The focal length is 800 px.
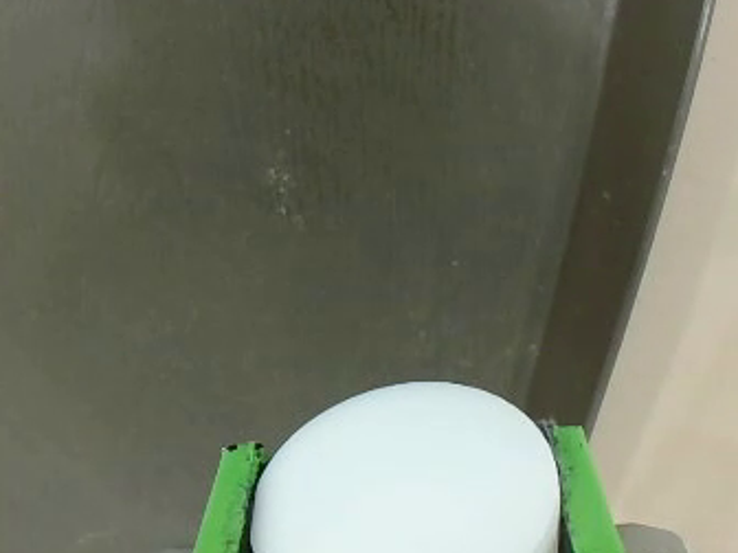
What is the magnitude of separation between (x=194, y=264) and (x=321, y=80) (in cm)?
7.7

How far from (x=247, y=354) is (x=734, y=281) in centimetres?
17.9

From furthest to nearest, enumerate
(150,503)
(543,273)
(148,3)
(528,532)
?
(150,503) > (543,273) > (148,3) > (528,532)

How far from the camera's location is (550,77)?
0.23 metres

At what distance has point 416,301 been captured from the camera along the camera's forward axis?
0.886 ft

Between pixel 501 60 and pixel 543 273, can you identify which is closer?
pixel 501 60

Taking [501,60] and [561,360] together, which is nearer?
[501,60]

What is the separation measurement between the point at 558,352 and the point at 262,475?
0.16 m

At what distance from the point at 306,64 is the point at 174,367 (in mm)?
123

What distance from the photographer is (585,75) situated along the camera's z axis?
0.750 feet

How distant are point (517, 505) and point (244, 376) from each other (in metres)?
0.18

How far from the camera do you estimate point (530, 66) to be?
0.748 feet

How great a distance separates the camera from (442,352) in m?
0.28

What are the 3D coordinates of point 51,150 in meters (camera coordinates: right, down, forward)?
(-0.103, -0.041, 0.243)

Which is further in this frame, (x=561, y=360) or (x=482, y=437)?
(x=561, y=360)

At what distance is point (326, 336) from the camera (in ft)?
0.91

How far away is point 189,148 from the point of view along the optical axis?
0.795 ft

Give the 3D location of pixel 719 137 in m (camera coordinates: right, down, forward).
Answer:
(0.114, -0.046, 0.241)

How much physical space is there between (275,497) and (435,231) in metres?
0.15

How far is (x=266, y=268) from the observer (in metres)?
0.26

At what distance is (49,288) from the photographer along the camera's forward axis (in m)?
0.27

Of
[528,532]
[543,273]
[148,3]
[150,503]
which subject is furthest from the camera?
[150,503]

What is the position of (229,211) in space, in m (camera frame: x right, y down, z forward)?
(-0.045, -0.021, 0.253)
